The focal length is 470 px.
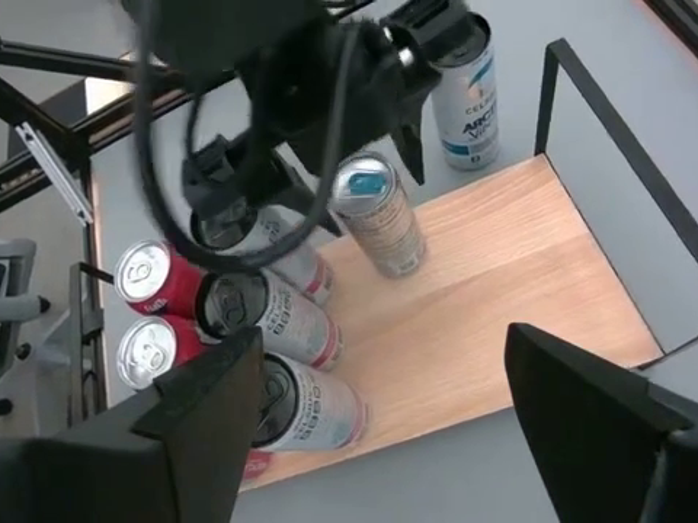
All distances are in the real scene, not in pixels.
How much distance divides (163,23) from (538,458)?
6.45 inches

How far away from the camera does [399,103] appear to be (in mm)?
222

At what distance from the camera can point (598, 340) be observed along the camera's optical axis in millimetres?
373

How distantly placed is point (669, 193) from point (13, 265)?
4.637 feet

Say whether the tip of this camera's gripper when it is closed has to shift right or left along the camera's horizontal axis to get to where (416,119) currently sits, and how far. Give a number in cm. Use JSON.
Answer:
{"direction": "right", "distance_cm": 3.5}

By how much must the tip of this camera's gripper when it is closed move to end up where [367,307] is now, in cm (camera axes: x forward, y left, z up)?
(32.7, -1.0, -2.3)

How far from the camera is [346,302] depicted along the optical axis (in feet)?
1.457

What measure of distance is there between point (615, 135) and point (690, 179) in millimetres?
202

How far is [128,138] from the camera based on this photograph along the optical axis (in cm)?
66.9

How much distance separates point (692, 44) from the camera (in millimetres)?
473

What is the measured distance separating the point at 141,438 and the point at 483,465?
400 mm

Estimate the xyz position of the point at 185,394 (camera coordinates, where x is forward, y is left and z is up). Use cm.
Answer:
(6.8, 2.4, -2.0)

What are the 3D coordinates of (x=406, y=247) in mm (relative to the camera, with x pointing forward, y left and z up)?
(382, -46, 11)

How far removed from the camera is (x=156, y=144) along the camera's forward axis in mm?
644

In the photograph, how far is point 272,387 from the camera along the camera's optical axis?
0.893 ft

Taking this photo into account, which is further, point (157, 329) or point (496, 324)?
point (496, 324)

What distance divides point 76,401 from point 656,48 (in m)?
0.736

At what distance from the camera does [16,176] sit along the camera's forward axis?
0.725 m

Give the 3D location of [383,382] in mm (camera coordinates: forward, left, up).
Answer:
(409, -29, -106)

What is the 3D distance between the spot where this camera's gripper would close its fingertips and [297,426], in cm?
17.8

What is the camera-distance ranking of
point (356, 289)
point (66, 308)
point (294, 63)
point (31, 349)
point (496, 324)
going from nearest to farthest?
point (294, 63) → point (496, 324) → point (356, 289) → point (31, 349) → point (66, 308)

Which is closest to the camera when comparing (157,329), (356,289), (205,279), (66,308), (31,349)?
(205,279)

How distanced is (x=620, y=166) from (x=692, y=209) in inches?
2.79

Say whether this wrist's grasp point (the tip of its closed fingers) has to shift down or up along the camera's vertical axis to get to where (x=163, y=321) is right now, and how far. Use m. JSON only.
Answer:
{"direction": "down", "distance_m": 0.026}

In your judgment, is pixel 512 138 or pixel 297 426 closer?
pixel 297 426

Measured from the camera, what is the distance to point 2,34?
2522 mm
